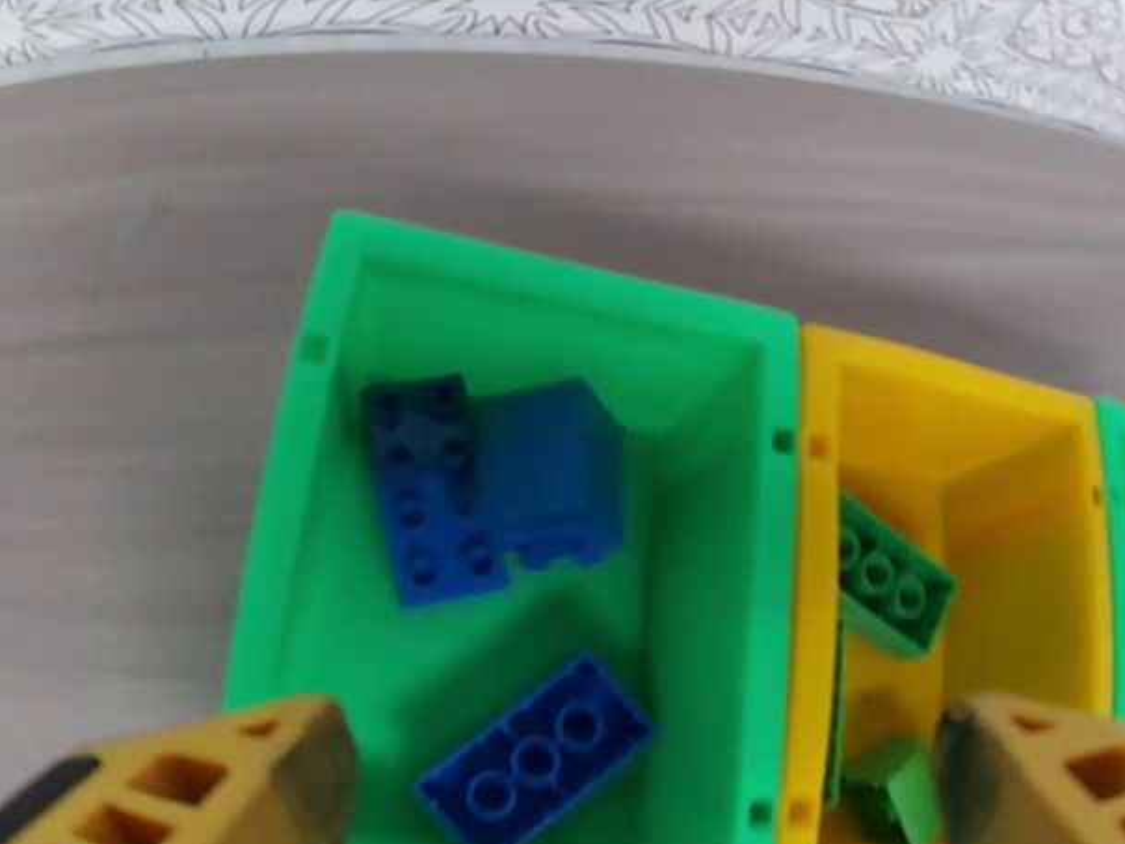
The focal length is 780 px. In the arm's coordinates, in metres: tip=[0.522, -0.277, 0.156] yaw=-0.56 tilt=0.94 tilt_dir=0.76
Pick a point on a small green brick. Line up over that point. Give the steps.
Small green brick: at (889, 787)
Going straight down, the gripper lands at: (491, 720)
Error right in the picture: about 0.121 m
Error up in the picture: about -0.026 m
Picture right, in the arm's axes = (cos(yaw), sin(yaw)) = (cos(-0.56), sin(-0.56)) = (0.847, -0.531)
Picture up, in the arm's axes = (-sin(yaw), cos(yaw)) = (0.531, 0.847)
Move = error right * picture right + error up * picture up = 0.121 * (0.847, -0.531) + (-0.026) * (0.531, 0.847) = (0.089, -0.086) m
New position = tip + move = (0.522, -0.277) + (0.089, -0.086) = (0.611, -0.363) m
Distance to move = sqrt(0.089^2 + (-0.086)^2) = 0.124 m
Already lined up (within 0.02 m)? 0.124 >= 0.02, so no
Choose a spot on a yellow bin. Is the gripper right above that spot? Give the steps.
Yellow bin: at (977, 460)
Going straight down, the gripper lands at: (491, 720)
Error right in the picture: about 0.164 m
Error up in the picture: about 0.084 m
Picture right, in the arm's axes = (cos(yaw), sin(yaw)) = (cos(-0.56), sin(-0.56)) = (0.847, -0.531)
Picture up, in the arm's axes = (-sin(yaw), cos(yaw)) = (0.531, 0.847)
Move = error right * picture right + error up * picture up = 0.164 * (0.847, -0.531) + 0.084 * (0.531, 0.847) = (0.184, -0.016) m
New position = tip + move = (0.522, -0.277) + (0.184, -0.016) = (0.706, -0.293) m
Distance to move = sqrt(0.184^2 + (-0.016)^2) = 0.185 m
Lined up (within 0.02 m)? 0.185 >= 0.02, so no
